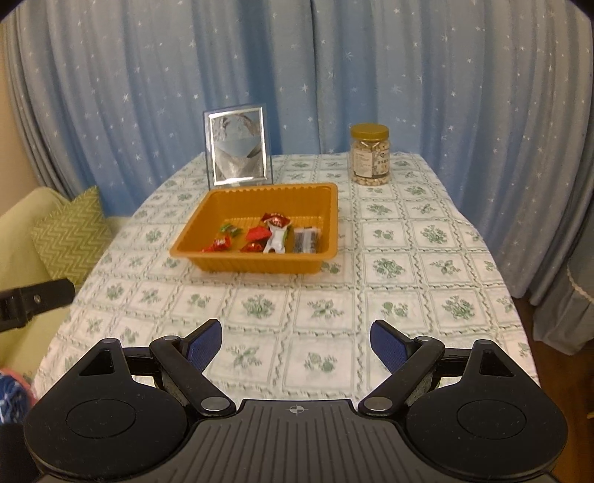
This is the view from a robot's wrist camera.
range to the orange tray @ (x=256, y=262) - 43.4 cm.
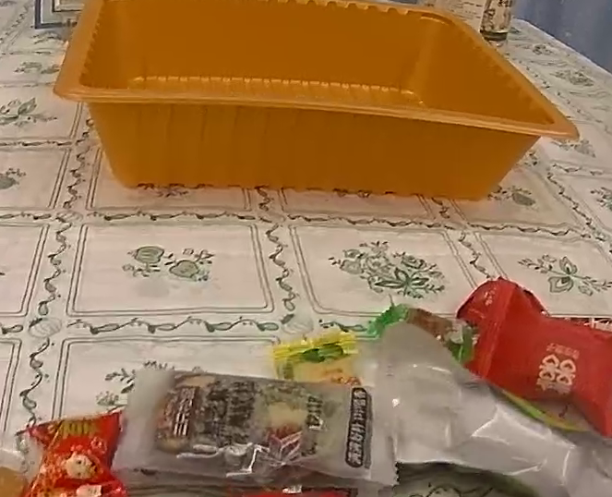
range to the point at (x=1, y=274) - 28.3 cm.
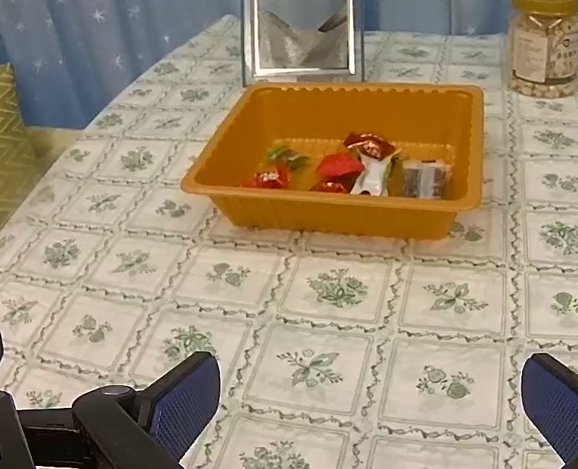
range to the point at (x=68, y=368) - 45.3 cm.
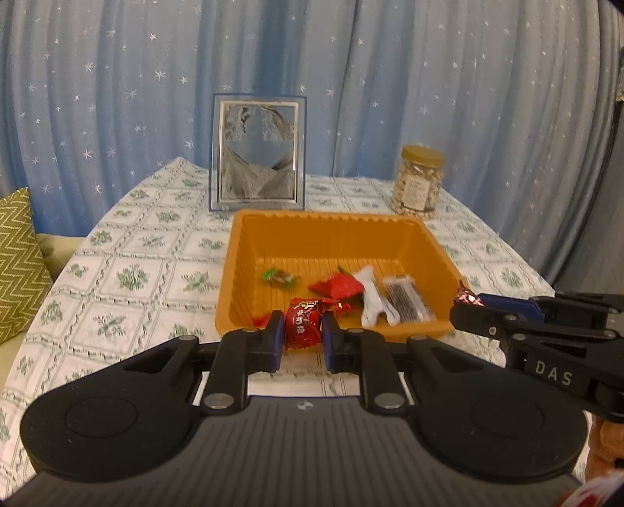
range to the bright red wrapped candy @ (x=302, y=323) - 14.4 cm.
